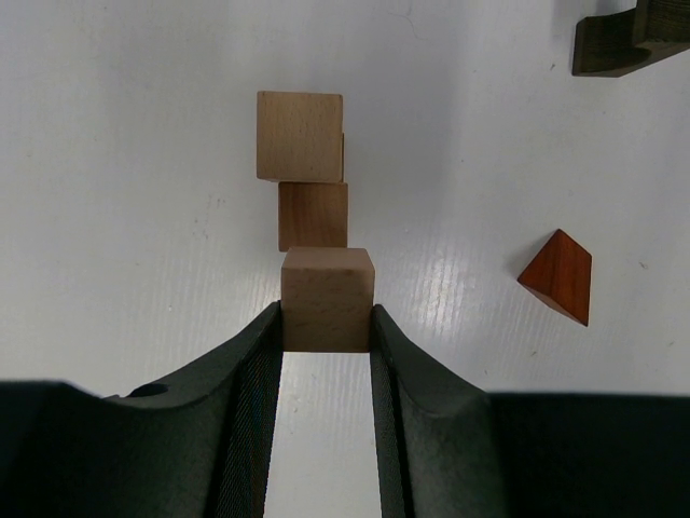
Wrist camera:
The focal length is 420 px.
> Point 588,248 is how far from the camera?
26.4 cm
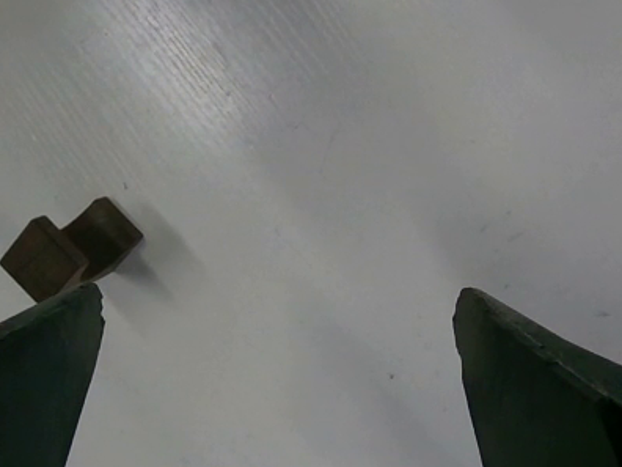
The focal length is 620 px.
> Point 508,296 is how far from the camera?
28.2 cm
